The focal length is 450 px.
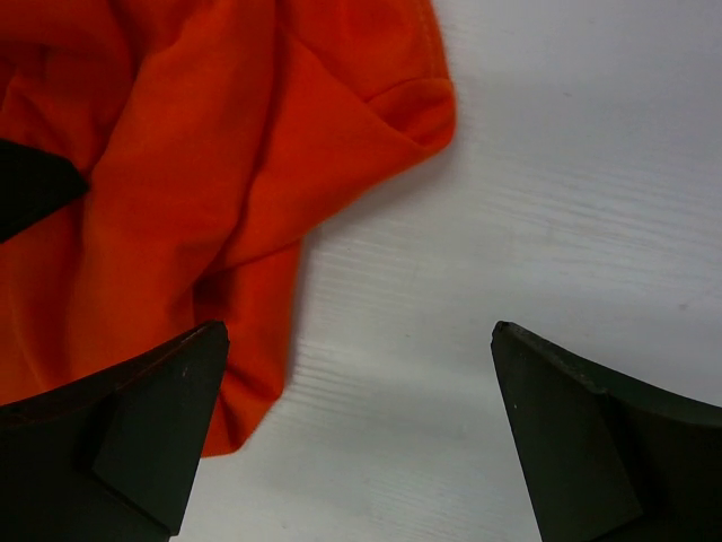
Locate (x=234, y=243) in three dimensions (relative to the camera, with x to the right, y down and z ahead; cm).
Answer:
(-4.6, -1.0, 16.5)

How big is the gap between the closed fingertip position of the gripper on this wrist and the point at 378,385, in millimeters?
49

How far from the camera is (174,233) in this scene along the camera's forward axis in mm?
152

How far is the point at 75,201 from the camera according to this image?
0.509ft

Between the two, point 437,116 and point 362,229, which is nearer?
point 437,116

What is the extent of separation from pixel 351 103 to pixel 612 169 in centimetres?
9.9

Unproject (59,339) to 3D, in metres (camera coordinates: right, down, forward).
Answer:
(-0.109, 0.026, 0.160)

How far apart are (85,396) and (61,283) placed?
9.7cm

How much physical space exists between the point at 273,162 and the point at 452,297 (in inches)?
3.40

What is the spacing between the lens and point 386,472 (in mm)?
193

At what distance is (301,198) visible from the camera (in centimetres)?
15.8

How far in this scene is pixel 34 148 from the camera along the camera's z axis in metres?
0.14

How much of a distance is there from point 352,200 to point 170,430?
9.3 centimetres

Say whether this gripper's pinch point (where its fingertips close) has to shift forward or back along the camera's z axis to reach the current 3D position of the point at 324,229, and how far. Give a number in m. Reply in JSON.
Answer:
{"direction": "forward", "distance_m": 0.032}

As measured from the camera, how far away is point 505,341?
13.3cm

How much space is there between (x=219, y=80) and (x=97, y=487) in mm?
116

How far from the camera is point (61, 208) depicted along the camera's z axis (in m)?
0.15

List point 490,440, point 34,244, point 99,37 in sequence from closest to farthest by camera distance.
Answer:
point 99,37
point 34,244
point 490,440

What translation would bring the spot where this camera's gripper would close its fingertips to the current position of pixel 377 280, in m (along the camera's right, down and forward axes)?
(0.008, -0.016, 0.032)

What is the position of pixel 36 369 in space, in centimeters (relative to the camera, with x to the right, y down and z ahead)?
(-11.5, 3.6, 15.8)

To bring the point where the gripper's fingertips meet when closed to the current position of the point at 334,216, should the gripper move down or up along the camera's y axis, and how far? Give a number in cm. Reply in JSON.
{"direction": "up", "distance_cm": 4.2}

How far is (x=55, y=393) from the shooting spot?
0.09 m

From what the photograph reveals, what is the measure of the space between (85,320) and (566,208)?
0.18 metres

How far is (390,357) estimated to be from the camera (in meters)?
0.18

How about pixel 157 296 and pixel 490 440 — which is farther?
pixel 490 440

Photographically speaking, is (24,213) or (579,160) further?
(579,160)

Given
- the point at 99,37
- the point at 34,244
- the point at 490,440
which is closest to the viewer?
the point at 99,37
